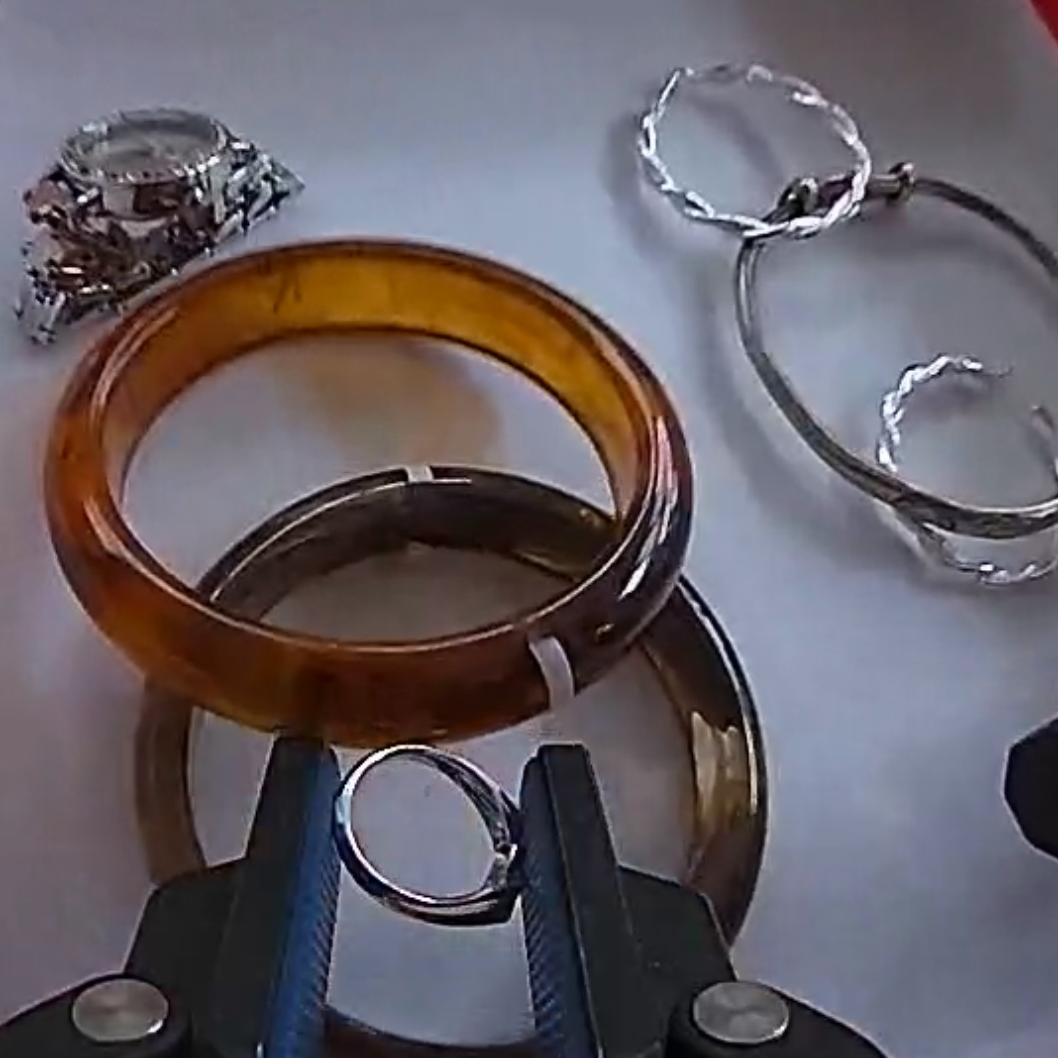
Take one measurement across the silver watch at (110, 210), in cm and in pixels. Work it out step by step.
Real span ~ 3.4 cm
Endpoints: (21, 263), (238, 135)
Span in the image = sqrt((238 - 21)**2 + (263 - 135)**2) = 252 px
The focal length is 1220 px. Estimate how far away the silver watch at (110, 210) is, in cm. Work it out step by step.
Depth = focal length * real span / span in the image = 1220 * 3.4 / 252 = 16.5 cm
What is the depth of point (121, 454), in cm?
14.5
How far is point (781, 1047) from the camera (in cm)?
7.3
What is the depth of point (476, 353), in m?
0.169
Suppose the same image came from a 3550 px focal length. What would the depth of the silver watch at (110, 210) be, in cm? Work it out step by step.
Depth = focal length * real span / span in the image = 3550 * 3.4 / 252 = 47.9 cm
